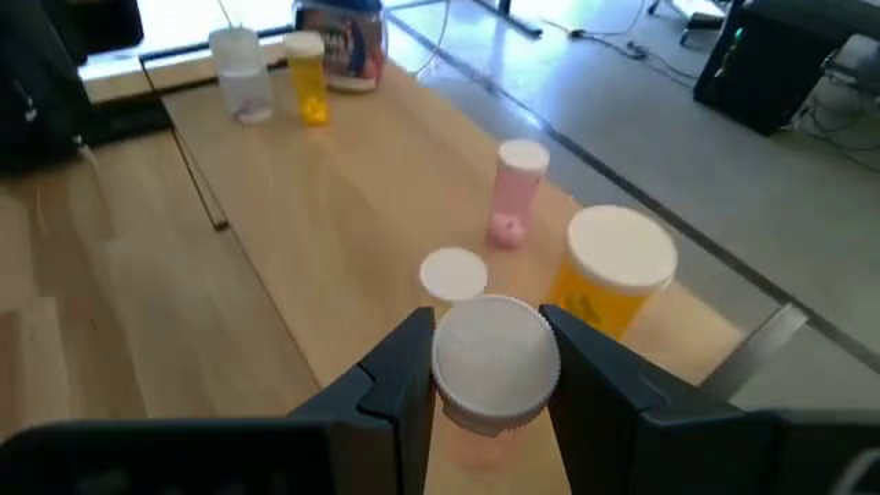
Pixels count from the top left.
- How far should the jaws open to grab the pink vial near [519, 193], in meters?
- about 0.022 meters
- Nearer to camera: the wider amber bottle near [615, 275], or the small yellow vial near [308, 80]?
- the wider amber bottle
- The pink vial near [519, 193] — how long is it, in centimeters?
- about 6.4 centimeters
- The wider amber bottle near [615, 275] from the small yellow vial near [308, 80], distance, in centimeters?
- about 25.2 centimeters
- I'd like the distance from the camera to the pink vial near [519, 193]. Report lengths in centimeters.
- about 23.4 centimeters
